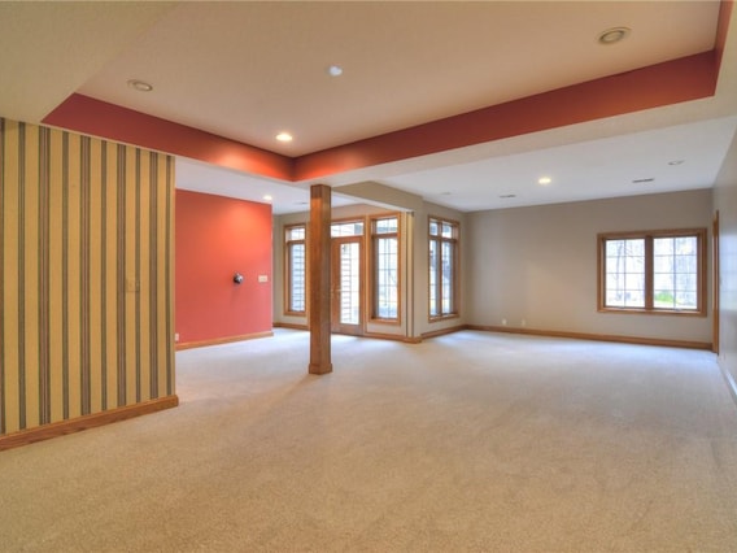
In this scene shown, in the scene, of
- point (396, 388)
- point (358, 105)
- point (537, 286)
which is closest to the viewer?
point (358, 105)

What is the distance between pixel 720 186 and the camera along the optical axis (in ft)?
17.7

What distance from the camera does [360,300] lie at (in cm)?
819

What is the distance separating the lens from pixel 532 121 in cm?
323

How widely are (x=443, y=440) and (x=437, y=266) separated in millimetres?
5563

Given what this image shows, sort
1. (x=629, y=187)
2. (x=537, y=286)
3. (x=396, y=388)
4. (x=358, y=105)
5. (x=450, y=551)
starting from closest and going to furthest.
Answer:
(x=450, y=551)
(x=358, y=105)
(x=396, y=388)
(x=629, y=187)
(x=537, y=286)

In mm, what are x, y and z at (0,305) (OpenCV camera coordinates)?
(-2580, 205, 2909)

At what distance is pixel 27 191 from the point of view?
9.93 ft

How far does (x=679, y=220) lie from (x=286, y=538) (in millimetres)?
7804

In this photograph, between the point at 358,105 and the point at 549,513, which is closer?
the point at 549,513

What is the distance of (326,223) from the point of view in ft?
16.8

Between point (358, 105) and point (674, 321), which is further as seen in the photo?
point (674, 321)

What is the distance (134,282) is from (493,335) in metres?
6.60

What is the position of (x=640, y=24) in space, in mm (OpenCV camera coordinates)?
(1488, -1382, 2305)

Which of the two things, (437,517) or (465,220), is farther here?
(465,220)

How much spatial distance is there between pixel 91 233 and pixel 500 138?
3.39 m

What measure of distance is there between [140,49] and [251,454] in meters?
2.65

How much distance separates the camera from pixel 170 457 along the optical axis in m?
2.79

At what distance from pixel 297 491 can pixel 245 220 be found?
608 centimetres

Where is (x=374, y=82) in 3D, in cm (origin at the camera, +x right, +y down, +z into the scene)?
(4, -138, 298)

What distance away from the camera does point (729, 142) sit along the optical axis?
4364 mm

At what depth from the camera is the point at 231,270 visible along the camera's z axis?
7422 millimetres

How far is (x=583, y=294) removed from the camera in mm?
7879
